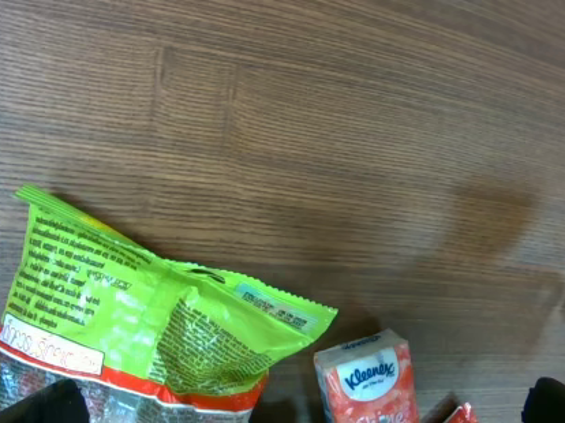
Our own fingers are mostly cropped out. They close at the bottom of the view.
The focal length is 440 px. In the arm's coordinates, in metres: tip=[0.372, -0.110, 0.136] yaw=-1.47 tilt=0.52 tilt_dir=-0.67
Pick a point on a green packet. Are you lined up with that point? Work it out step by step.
Green packet: at (157, 326)
Where the gripper would land: (215, 301)
Offset right in the picture ≈ -0.025 m
Offset up in the picture ≈ -0.008 m
Picture right, in the arm's axes = (cos(yaw), sin(yaw)) = (cos(-1.47), sin(-1.47)) = (0.101, -0.995)
Picture up, in the arm's axes = (-sin(yaw), cos(yaw)) = (0.995, 0.101)
Move = offset right · picture right + offset up · picture up = -0.025 · (0.101, -0.995) + (-0.008) · (0.995, 0.101) = (-0.010, 0.024) m
Goal = tip + move = (0.372, -0.110) + (-0.010, 0.024) = (0.362, -0.086) m
Length of the move = √((-0.010)² + 0.024²) = 0.026 m
Lined up (within 0.02 m)? 0.026 ≥ 0.02, so no
